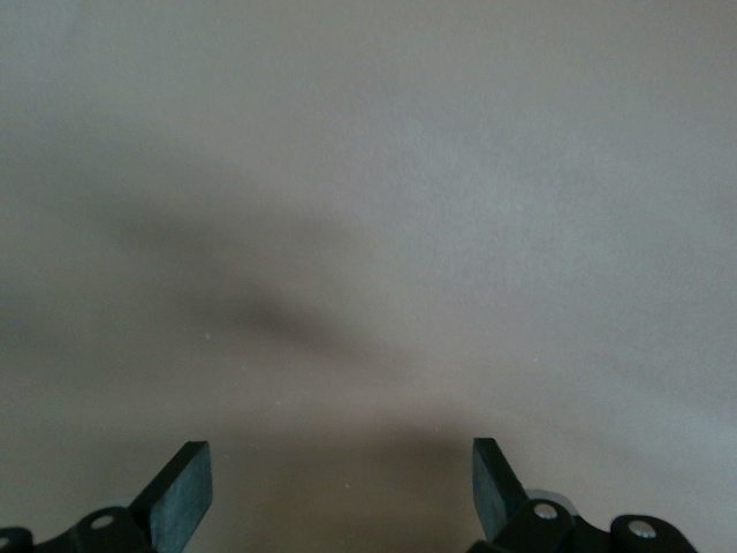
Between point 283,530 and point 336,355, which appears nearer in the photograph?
point 336,355

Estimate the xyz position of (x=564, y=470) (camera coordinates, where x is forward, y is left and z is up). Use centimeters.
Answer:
(32.2, -14.0, -13.7)

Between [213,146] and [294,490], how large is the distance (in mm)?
234

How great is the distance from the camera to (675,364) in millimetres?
311

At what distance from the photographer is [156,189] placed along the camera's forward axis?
265mm

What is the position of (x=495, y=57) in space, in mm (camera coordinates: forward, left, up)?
(263, -73, 133)

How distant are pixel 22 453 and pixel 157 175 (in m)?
0.207

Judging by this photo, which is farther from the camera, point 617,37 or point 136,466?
point 136,466

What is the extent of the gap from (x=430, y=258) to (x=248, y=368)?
0.138 meters

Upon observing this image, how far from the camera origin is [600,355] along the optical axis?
305mm

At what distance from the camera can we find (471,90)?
266 mm

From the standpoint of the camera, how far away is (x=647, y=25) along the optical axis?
265 millimetres

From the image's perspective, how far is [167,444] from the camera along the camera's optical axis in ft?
0.979

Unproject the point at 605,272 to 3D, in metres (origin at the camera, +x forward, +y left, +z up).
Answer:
(0.294, -0.154, 0.006)

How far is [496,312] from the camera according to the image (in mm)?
295

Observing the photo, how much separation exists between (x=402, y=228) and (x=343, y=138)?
0.212 ft

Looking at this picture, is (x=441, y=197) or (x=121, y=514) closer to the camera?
(x=121, y=514)

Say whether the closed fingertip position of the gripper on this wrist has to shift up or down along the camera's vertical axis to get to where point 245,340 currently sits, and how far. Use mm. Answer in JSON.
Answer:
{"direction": "up", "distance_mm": 24}

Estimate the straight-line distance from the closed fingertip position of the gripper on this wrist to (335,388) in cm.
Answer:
13.5

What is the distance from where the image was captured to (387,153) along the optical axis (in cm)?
27.0

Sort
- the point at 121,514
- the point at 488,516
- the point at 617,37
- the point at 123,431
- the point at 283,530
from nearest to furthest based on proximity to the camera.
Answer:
the point at 121,514 < the point at 488,516 < the point at 617,37 < the point at 123,431 < the point at 283,530

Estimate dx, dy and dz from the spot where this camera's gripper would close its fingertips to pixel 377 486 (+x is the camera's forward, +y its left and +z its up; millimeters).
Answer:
(151, -14, -83)

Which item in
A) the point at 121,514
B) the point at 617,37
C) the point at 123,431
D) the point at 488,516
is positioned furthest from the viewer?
the point at 123,431

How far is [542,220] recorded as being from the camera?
28.4cm

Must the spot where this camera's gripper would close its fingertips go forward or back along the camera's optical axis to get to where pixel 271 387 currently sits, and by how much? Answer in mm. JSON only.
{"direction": "forward", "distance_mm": 131}

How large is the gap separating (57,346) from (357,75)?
0.251 m

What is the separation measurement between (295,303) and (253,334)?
0.034m
